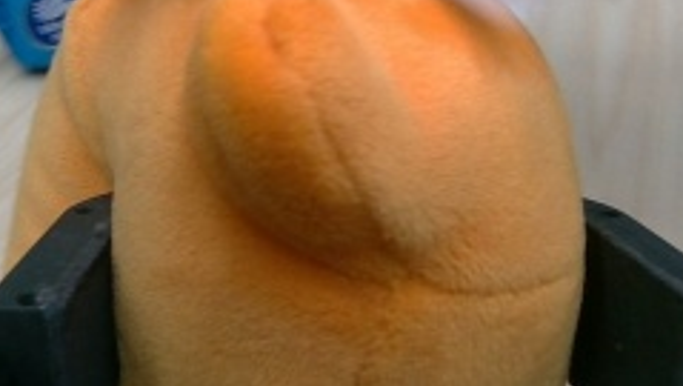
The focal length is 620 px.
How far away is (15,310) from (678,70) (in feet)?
0.996

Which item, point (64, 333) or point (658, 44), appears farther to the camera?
point (658, 44)

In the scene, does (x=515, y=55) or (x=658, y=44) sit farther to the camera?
(x=658, y=44)

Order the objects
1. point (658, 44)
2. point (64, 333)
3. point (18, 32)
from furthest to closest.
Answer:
1. point (658, 44)
2. point (18, 32)
3. point (64, 333)

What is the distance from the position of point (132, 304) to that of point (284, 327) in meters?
0.020

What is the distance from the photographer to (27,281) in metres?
0.067

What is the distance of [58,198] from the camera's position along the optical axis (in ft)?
0.317

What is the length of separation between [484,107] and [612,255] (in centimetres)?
3.0

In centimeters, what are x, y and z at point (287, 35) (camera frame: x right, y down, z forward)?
(-0.6, -1.6, 6.3)

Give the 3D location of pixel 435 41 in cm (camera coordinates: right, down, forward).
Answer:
(1.0, -1.7, 7.2)

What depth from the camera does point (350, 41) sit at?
0.065 m

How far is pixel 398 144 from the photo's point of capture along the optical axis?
0.066 m

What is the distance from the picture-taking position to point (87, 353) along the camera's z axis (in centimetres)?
7.0

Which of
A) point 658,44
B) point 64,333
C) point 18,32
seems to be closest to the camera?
point 64,333

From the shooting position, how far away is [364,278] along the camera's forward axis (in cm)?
6.8

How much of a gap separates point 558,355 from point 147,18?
2.63 inches

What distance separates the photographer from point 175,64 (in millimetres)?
73

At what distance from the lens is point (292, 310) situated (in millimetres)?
68

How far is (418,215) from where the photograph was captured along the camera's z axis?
0.066 meters

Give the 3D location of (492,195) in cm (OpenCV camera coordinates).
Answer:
(1.7, 0.0, 7.1)

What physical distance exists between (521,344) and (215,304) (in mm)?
35

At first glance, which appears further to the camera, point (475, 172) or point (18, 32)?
point (18, 32)

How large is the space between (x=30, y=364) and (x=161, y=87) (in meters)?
0.035
